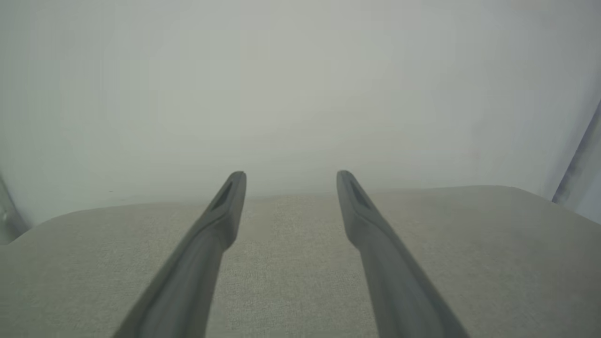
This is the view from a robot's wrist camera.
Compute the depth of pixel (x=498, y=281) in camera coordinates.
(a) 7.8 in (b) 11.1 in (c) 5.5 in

b

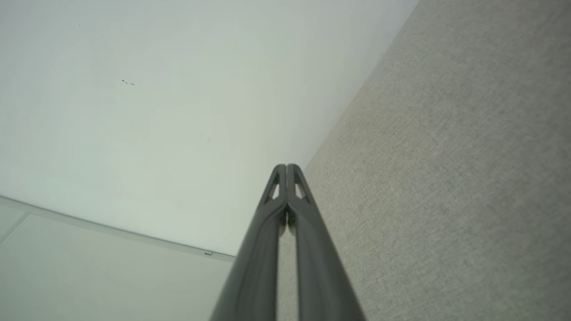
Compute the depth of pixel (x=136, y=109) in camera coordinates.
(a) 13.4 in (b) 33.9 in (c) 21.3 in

c

